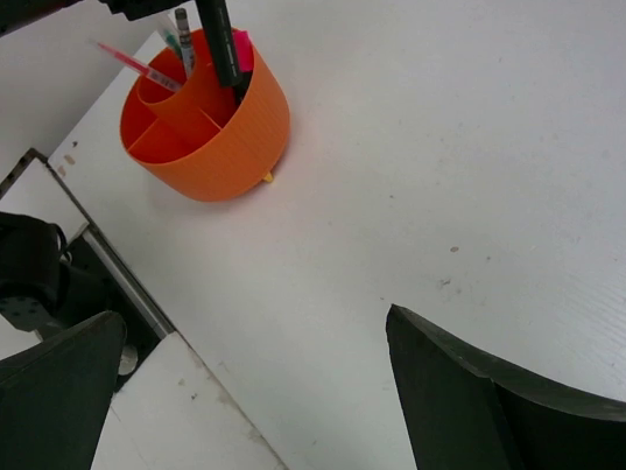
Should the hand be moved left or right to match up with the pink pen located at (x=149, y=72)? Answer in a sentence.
Relative to the gripper, the pink pen located at (x=149, y=72) is on the left.
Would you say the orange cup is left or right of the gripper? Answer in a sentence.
The lateral correction needed for the orange cup is to the left.
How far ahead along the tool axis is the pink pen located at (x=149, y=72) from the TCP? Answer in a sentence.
For the fingertips to be even with the pink pen located at (x=149, y=72), the arm must advance 293 millimetres.
